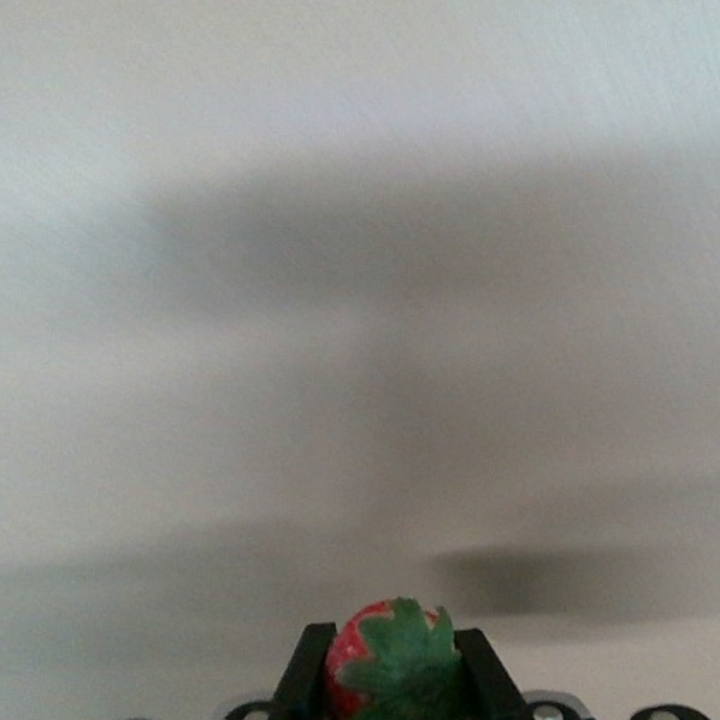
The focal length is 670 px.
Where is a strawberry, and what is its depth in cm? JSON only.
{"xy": [395, 696], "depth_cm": 13.3}
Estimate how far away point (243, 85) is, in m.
0.142
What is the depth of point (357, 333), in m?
0.161
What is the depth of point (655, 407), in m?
0.157
